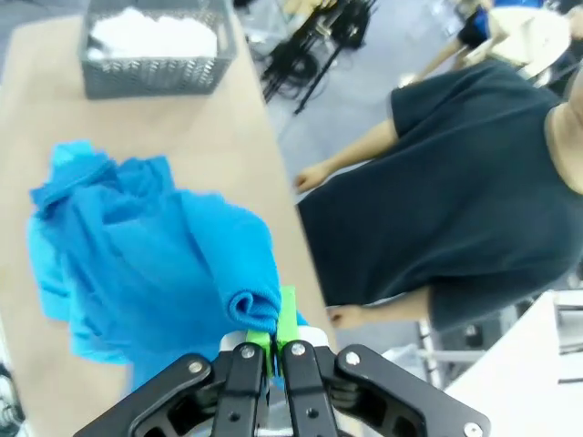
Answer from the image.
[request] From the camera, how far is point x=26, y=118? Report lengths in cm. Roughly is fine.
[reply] About 46 centimeters.
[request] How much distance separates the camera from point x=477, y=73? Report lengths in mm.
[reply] About 523 millimeters.
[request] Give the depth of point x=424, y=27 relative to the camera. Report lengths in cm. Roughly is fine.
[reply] About 332 centimeters.
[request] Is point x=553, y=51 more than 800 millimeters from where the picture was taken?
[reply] Yes.
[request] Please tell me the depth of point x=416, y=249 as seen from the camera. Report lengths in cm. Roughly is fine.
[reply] About 62 centimeters.
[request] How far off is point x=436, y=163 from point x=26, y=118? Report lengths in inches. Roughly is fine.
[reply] About 31 inches.
